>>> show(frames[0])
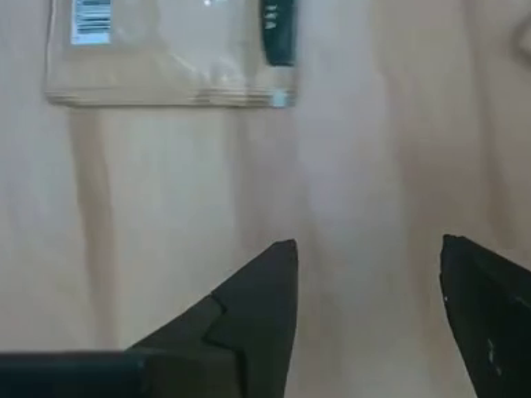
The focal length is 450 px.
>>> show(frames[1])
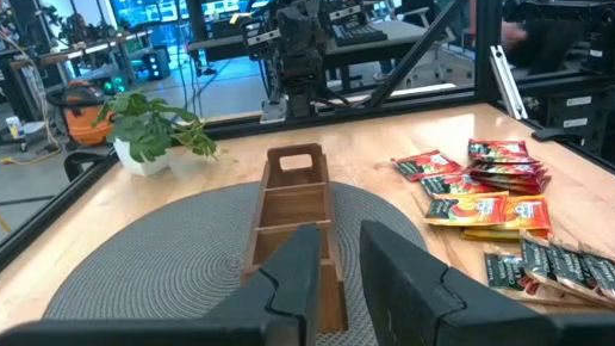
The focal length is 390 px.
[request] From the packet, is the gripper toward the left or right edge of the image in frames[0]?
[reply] right
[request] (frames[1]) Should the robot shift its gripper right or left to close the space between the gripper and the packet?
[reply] right
